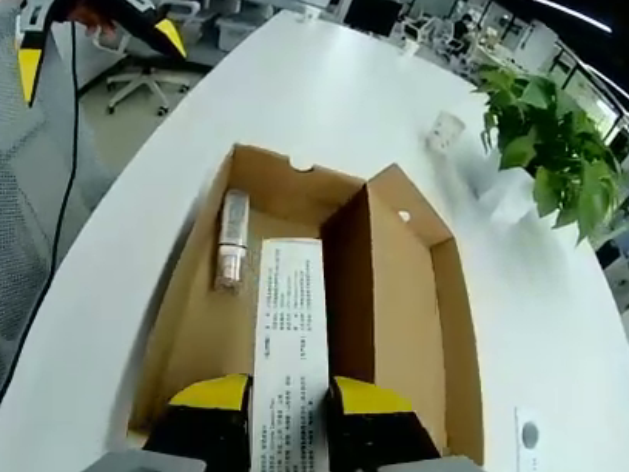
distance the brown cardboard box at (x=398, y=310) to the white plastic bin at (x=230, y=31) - 244.3 cm
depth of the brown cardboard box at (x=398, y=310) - 27.6 cm
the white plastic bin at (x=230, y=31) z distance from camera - 208.7 cm
